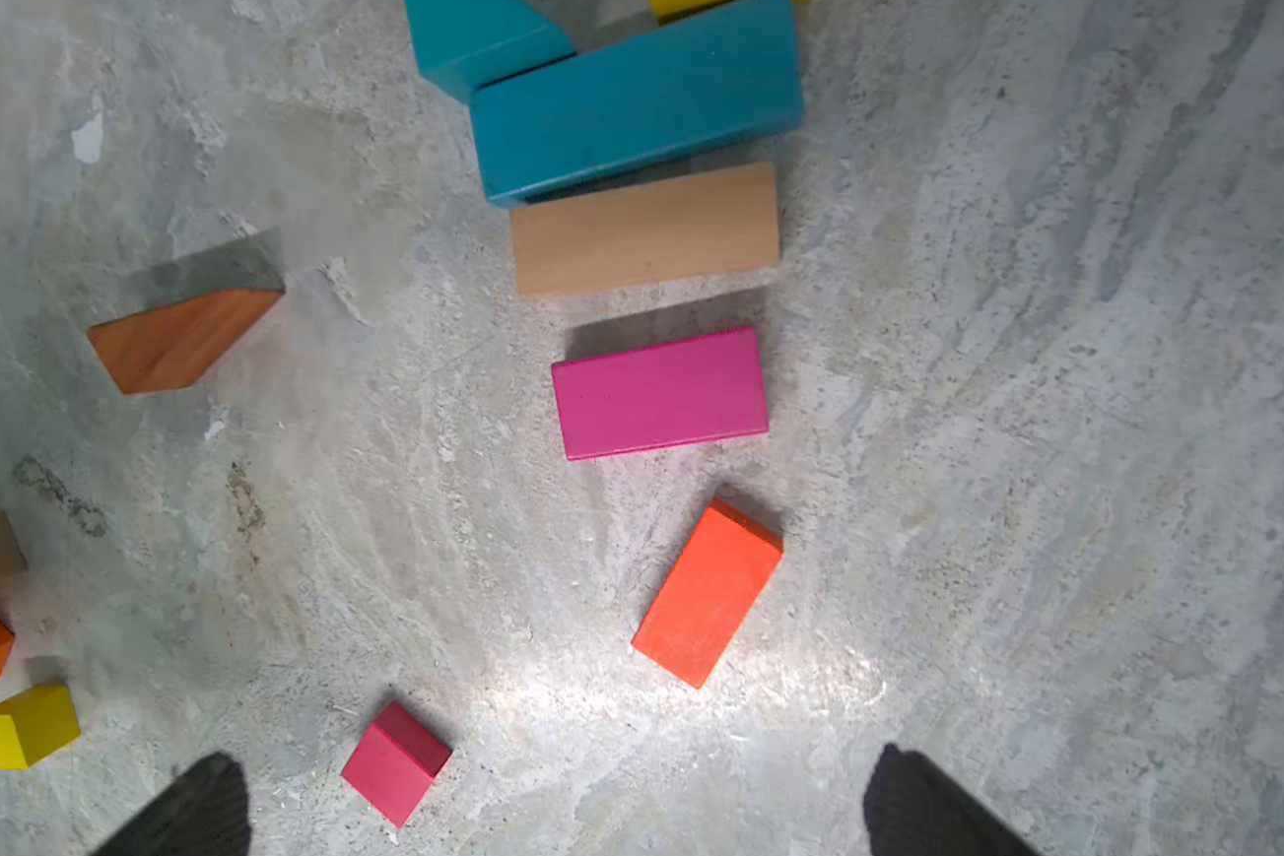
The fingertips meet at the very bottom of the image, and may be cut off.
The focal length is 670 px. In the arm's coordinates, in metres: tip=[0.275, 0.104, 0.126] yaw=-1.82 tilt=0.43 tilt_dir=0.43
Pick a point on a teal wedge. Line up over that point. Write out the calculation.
Teal wedge: pixel (466, 16)
Spot straight below the gripper: (656, 589)
Error right in the image ≈ -0.053 m
Error up in the image ≈ 0.150 m
Image right, in the arm's axes = (cos(yaw), sin(yaw)) = (cos(-1.82), sin(-1.82)) = (-0.247, -0.969)
Image up, in the arm's axes = (-sin(yaw), cos(yaw)) = (0.969, -0.247)
Move = error right × image right + error up × image up = -0.053 × (-0.247, -0.969) + 0.150 × (0.969, -0.247) = (0.158, 0.014) m
Goal = tip + move = (0.275, 0.104) + (0.158, 0.014) = (0.433, 0.118) m
Distance to move = √(0.158² + 0.014²) = 0.159 m
Already lined up (within 0.02 m)? 0.159 ≥ 0.02, so no
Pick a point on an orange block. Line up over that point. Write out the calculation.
Orange block: pixel (705, 593)
Spot straight below the gripper: (656, 589)
Error right in the image ≈ 0.015 m
Error up in the image ≈ 0.001 m
Image right, in the arm's axes = (cos(yaw), sin(yaw)) = (cos(-1.82), sin(-1.82)) = (-0.247, -0.969)
Image up, in the arm's axes = (-sin(yaw), cos(yaw)) = (0.969, -0.247)
Move = error right × image right + error up × image up = 0.015 × (-0.247, -0.969) + 0.001 × (0.969, -0.247) = (-0.003, -0.015) m
Goal = tip + move = (0.275, 0.104) + (-0.003, -0.015) = (0.272, 0.089) m
Distance to move = √((-0.003)² + (-0.015)²) = 0.015 m
Already lined up (within 0.02 m)? 0.015 < 0.02, so yes
